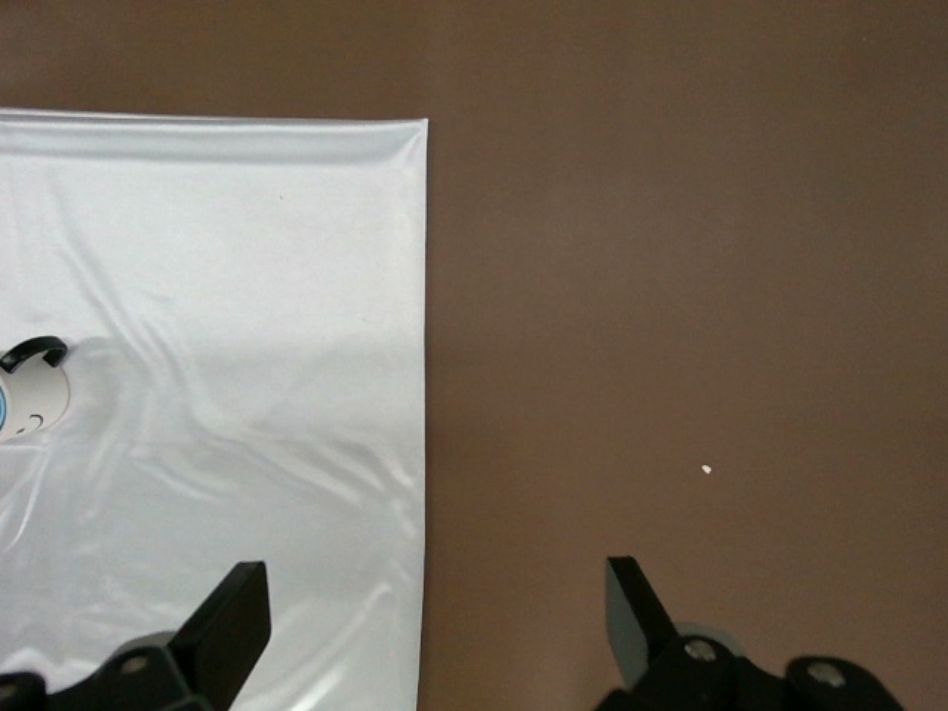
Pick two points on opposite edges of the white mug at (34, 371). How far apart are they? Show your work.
Actual size ≈ 9.2 cm
Edges: (34, 338), (34, 430)
Size in pixels = 430 - 338 = 92 px
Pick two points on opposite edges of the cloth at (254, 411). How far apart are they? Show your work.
Actual size ≈ 38.2 cm
Edges: (66, 410), (422, 413)
Size in pixels = √((422 - 66)² + (413 - 410)²) = 356 px
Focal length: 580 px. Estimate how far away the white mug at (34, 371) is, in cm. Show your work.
Depth = focal length × actual size / size in pixels = 580 × 9.2 / 92 = 58.0 cm
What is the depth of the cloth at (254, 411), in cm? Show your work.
Depth = focal length × actual size / size in pixels = 580 × 38.2 / 356 = 62.2 cm
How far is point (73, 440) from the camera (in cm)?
61.4
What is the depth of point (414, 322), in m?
0.598
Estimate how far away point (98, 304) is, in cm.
59.5
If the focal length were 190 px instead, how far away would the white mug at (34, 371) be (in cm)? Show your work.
Depth = focal length × actual size / size in pixels = 190 × 9.2 / 92 = 19.0 cm
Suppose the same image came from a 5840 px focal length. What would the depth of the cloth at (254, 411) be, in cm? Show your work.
Depth = focal length × actual size / size in pixels = 5840 × 38.2 / 356 = 626.7 cm
